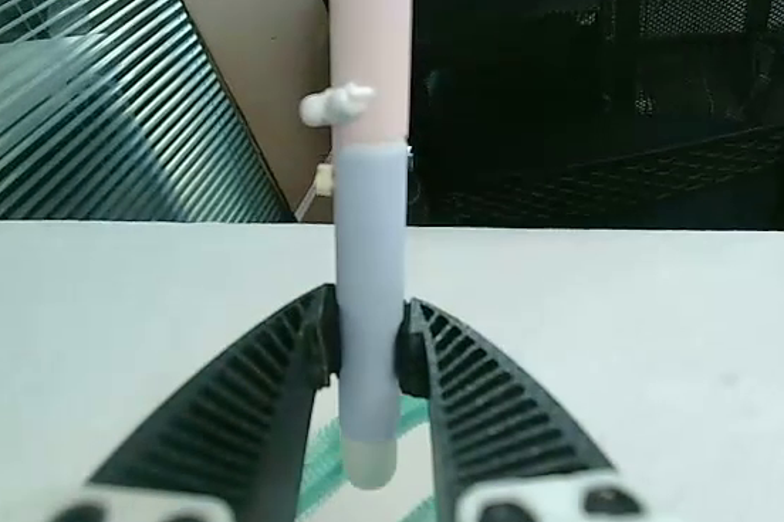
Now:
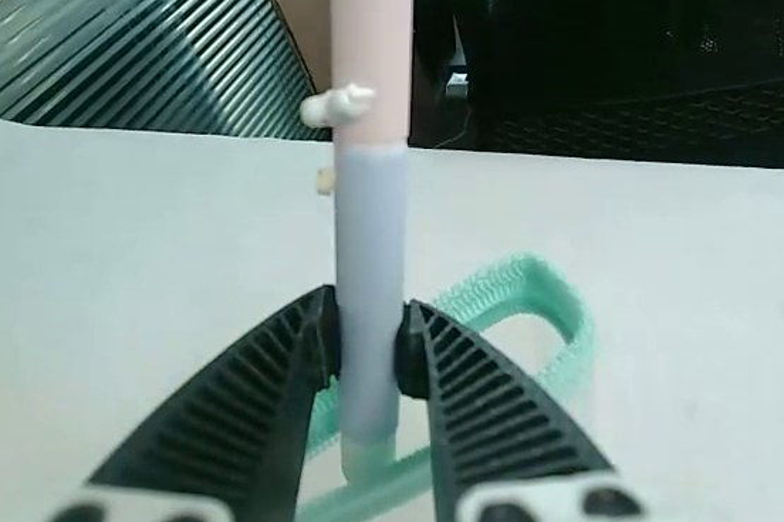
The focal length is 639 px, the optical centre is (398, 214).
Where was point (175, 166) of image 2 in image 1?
[124, 252]
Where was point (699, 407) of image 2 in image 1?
[649, 473]
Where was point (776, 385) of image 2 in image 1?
[720, 445]
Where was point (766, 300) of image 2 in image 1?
[705, 360]
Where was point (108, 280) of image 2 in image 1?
[54, 375]
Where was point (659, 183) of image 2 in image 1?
[599, 250]
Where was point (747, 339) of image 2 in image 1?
[690, 401]
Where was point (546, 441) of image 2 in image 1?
on the gripper
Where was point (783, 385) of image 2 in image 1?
[726, 445]
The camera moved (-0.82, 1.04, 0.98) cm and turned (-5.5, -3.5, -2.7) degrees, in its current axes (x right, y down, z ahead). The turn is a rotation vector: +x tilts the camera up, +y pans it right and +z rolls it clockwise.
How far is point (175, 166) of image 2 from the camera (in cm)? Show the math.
In image 1: (124, 252)
Lens distortion: small
With the camera's turn undone = (124, 252) rotated by (5.5, 3.5, 2.7) degrees = (169, 179)
Shift in y = 179 - 166 = 13 px
Pixels from centre = 179 - 214 = -35 px
Depth = (focal length * move down - pixels from centre * move ahead) / shift = (639 * 1.04 - (-35) * 0.98) / 13 = (664.56 - (-34.3)) / 13 = 698.86 / 13 = 53.8 cm
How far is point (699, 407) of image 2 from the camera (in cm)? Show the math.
In image 1: (649, 473)
Lens distortion: small
With the camera's turn undone = (649, 473) rotated by (5.5, 3.5, 2.7) degrees = (674, 422)
Shift in x = 674 - 699 = -25 px
Pixels from centre = 674 - 398 = 276 px
Depth = (focal length * move right - pixels from centre * move ahead) / shift = (639 * (-0.82) - 276 * 0.98) / (-25) = (-523.98 - 270.48) / (-25) = -794.46 / (-25) = 31.8 cm
